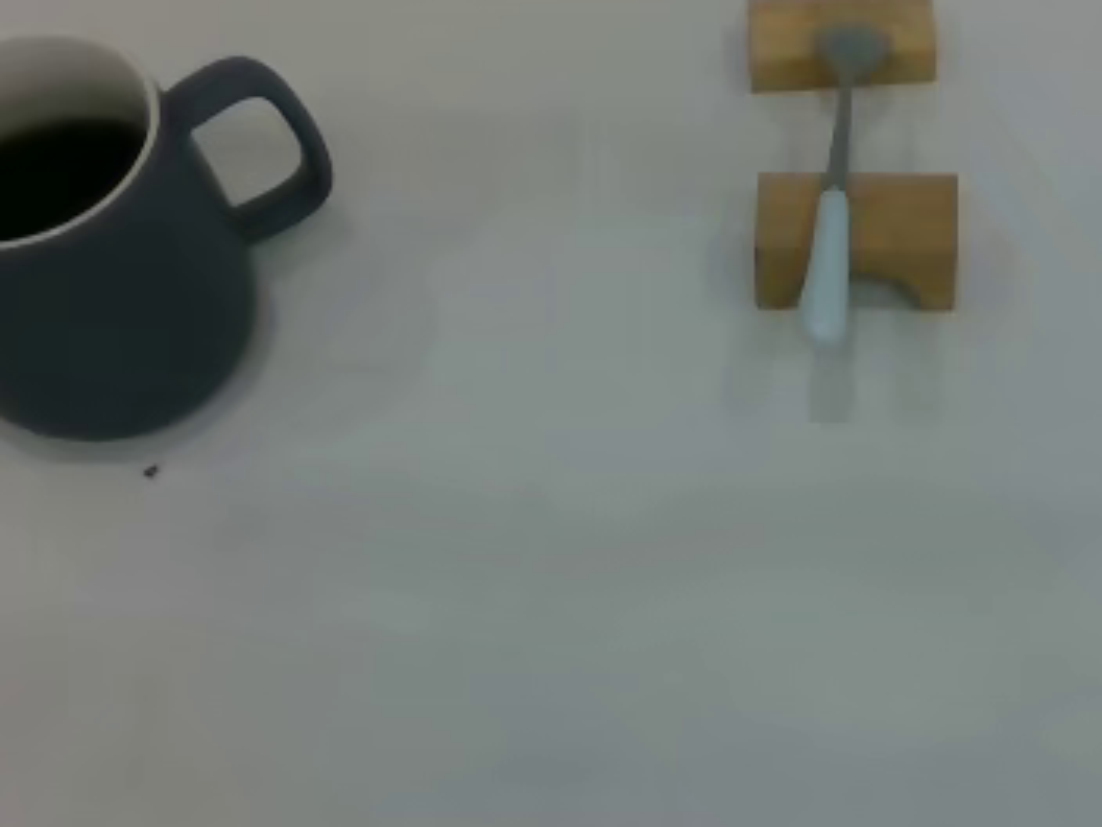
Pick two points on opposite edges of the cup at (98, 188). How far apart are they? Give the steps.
Physical span: about 11.3 cm
Endpoints: (71, 440), (113, 50)
Span in pixels = sqrt((113 - 71)^2 + (440 - 50)^2) = 392 px
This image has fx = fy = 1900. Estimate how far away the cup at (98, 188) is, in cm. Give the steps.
Distance = focal length * physical span / span in pixels = 1900 * 11.3 / 392 = 54.8 cm
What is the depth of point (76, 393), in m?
0.548
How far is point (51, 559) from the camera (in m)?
0.547
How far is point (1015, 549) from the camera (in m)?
0.546
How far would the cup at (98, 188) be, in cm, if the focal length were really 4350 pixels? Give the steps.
Distance = focal length * physical span / span in pixels = 4350 * 11.3 / 392 = 125.4 cm
